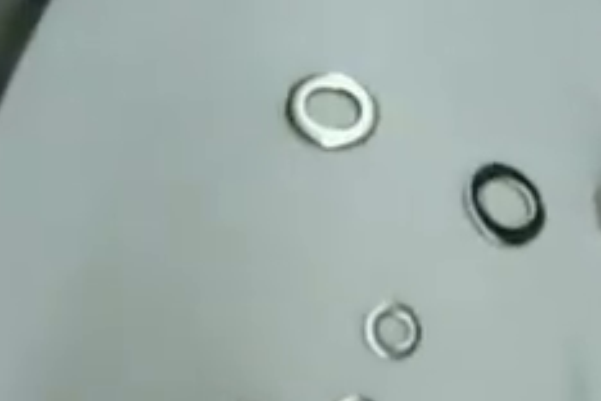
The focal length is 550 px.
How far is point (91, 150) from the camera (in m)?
0.192
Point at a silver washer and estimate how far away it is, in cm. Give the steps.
Position in the image: (324, 83)
Opposite edges: (288, 110), (376, 110)
Apparent size = 376 - 288 = 88 px
Physical size ~ 3.4 cm
Depth = focal length * physical size / apparent size = 550 * 3.4 / 88 = 21.2 cm
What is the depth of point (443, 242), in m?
0.186
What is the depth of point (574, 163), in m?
0.204
